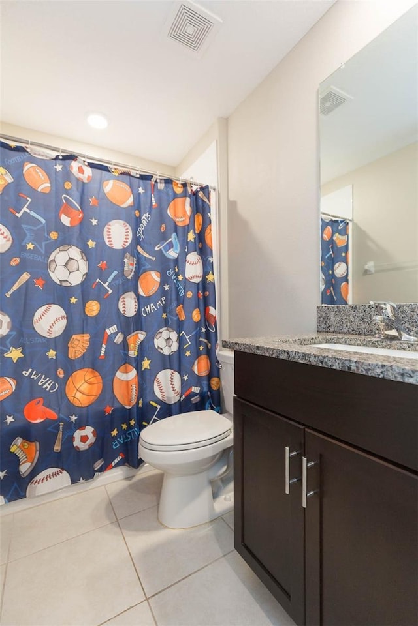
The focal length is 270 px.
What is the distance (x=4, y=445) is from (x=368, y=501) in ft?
5.12

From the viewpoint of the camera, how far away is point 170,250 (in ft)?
5.68

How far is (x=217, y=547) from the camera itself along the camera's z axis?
1.14 m

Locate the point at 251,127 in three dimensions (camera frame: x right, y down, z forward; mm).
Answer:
(258, -1139, 1678)

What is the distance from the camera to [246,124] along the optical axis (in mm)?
1715

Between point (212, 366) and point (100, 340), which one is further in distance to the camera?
point (212, 366)

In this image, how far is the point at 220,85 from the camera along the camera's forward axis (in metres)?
1.61

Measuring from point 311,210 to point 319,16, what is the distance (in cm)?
85

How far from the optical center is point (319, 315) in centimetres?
127

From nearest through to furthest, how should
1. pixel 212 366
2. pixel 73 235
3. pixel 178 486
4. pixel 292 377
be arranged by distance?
pixel 292 377, pixel 178 486, pixel 73 235, pixel 212 366

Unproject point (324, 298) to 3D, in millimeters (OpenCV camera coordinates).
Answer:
(531, -67, 1254)

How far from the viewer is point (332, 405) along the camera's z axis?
2.11 feet

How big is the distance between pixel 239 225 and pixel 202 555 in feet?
5.70

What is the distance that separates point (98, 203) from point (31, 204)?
0.33 m

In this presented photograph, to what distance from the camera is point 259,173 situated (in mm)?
1631

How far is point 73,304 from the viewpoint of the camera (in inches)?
58.0

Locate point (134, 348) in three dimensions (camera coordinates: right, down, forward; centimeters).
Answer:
(-44, 21, 161)

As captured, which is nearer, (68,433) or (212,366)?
(68,433)

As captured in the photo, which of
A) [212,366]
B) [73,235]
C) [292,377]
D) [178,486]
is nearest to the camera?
[292,377]

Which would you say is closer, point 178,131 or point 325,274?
point 325,274

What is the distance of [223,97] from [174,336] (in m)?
1.52

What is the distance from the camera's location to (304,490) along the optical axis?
71 cm

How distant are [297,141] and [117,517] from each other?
2055 mm
